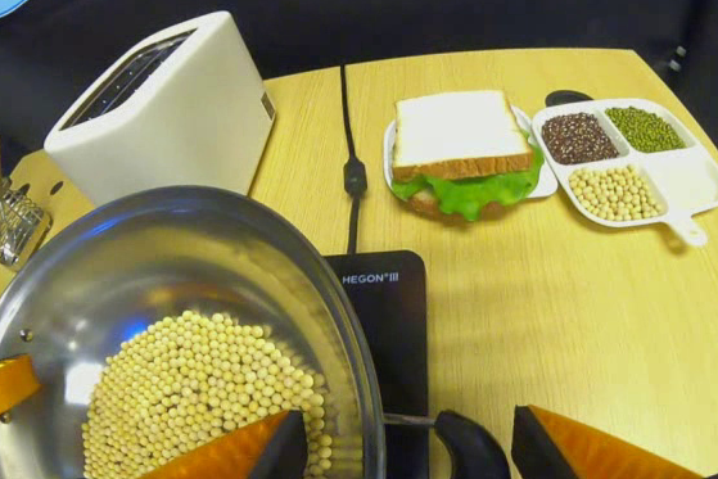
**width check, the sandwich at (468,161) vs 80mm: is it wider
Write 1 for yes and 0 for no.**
1

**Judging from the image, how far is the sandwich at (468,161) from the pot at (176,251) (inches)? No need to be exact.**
Roughly 8in.

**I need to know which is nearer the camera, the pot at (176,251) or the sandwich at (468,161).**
The pot, by the look of it.

